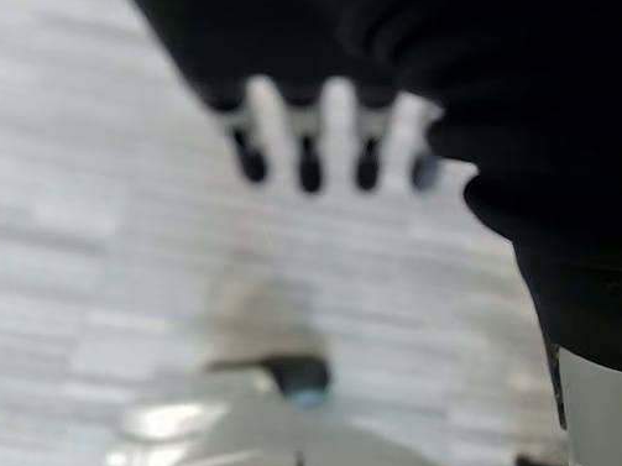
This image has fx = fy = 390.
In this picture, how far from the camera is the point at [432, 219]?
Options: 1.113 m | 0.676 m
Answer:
0.676 m
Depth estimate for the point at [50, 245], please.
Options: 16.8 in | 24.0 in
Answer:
24.0 in
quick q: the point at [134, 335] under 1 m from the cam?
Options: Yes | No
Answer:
Yes
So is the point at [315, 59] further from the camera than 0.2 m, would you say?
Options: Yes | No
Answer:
No
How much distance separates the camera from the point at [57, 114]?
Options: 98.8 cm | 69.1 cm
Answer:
69.1 cm
